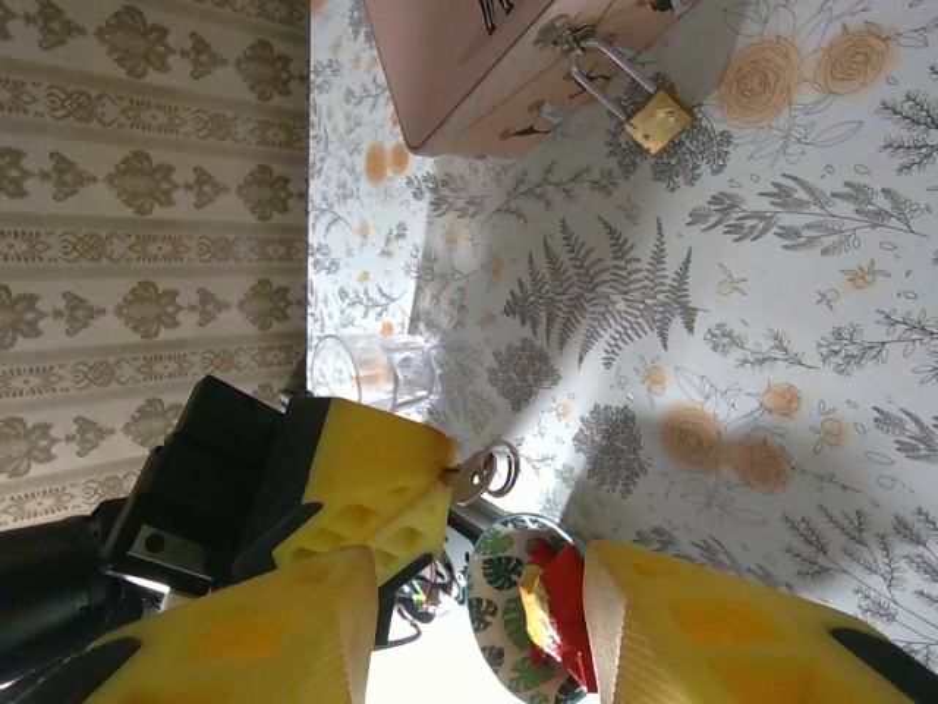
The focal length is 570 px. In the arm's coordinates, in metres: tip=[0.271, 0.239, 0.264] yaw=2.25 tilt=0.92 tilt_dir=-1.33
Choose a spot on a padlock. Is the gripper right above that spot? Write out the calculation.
Padlock: pixel (658, 121)
Spot straight below the gripper: (899, 391)
Gap right in the image ≈ -0.109 m
Gap up in the image ≈ 0.139 m
Image right, in the arm's axes = (cos(yaw), sin(yaw)) = (cos(2.25), sin(2.25)) = (-0.628, 0.778)
Image up, in the arm's axes = (-sin(yaw), cos(yaw)) = (-0.778, -0.628)
Move = gap right * image right + gap up * image up = -0.109 * (-0.628, 0.778) + 0.139 * (-0.778, -0.628) = (-0.040, -0.172) m
Goal = tip + move = (0.271, 0.239) + (-0.040, -0.172) = (0.231, 0.067) m
Distance to move = sqrt((-0.040)^2 + (-0.172)^2) = 0.177 m
Lined up (within 0.02 m)? 0.177 >= 0.02, so no
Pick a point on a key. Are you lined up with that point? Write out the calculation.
Key: pixel (472, 475)
Spot straight below the gripper: (899, 391)
Gap right in the image ≈ -0.064 m
Gap up in the image ≈ -0.011 m
Image right, in the arm's axes = (cos(yaw), sin(yaw)) = (cos(2.25), sin(2.25)) = (-0.628, 0.778)
Image up, in the arm's axes = (-sin(yaw), cos(yaw)) = (-0.778, -0.628)
Move = gap right * image right + gap up * image up = -0.064 * (-0.628, 0.778) + (-0.011) * (-0.778, -0.628) = (0.049, -0.043) m
Goal = tip + move = (0.271, 0.239) + (0.049, -0.043) = (0.320, 0.196) m
Distance to move = sqrt(0.049^2 + (-0.043)^2) = 0.065 m
Lined up (within 0.02 m)? 0.065 >= 0.02, so no
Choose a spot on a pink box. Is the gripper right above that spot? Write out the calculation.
Pink box: pixel (484, 60)
Spot straight below the gripper: (899, 391)
Gap right in the image ≈ -0.174 m
Gap up in the image ≈ 0.174 m
Image right, in the arm's axes = (cos(yaw), sin(yaw)) = (cos(2.25), sin(2.25)) = (-0.628, 0.778)
Image up, in the arm's axes = (-sin(yaw), cos(yaw)) = (-0.778, -0.628)
Move = gap right * image right + gap up * image up = -0.174 * (-0.628, 0.778) + 0.174 * (-0.778, -0.628) = (-0.026, -0.245) m
Goal = tip + move = (0.271, 0.239) + (-0.026, -0.245) = (0.245, -0.006) m
Distance to move = sqrt((-0.026)^2 + (-0.245)^2) = 0.246 m
Lined up (within 0.02 m)? 0.246 >= 0.02, so no
